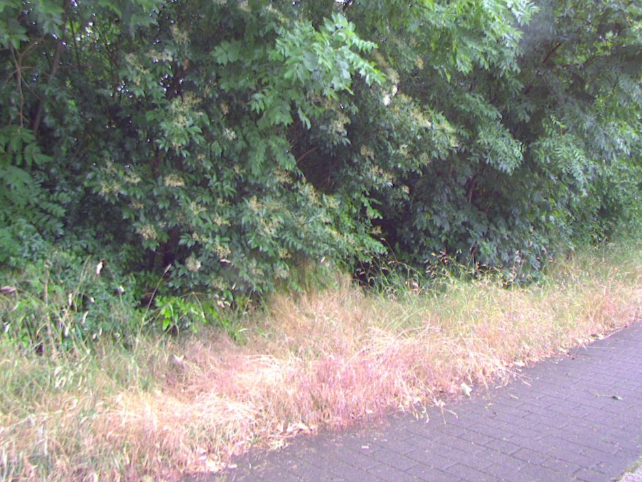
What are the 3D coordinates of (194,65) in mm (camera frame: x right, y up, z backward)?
(-902, 1201, -4482)

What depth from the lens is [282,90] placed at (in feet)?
12.5

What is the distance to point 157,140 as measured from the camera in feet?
13.1

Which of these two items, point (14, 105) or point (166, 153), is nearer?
point (14, 105)

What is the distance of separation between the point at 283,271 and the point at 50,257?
2.33 m

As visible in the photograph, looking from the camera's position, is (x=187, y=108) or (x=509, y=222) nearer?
(x=187, y=108)

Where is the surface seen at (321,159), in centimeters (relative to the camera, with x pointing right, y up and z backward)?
(-1, 90, -740)

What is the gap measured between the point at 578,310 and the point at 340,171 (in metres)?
2.88

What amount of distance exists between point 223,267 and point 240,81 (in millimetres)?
1463

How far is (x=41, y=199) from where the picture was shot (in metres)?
4.37

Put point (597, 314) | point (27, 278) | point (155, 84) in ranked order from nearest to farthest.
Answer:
point (27, 278) < point (155, 84) < point (597, 314)

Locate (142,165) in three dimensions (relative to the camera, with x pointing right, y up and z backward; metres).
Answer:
(-1.29, 0.52, -4.56)

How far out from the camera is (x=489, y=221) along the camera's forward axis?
8.98 m

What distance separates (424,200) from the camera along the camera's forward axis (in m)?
7.78

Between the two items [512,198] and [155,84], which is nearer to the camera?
[155,84]

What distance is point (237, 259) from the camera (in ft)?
16.3

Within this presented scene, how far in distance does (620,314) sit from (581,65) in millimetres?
2894

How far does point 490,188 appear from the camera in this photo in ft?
35.6

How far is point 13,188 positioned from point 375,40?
293cm

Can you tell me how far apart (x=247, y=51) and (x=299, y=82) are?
0.90 m

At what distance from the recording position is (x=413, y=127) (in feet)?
21.6

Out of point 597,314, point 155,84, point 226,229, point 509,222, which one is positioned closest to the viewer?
point 155,84

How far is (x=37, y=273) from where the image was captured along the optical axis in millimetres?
4058
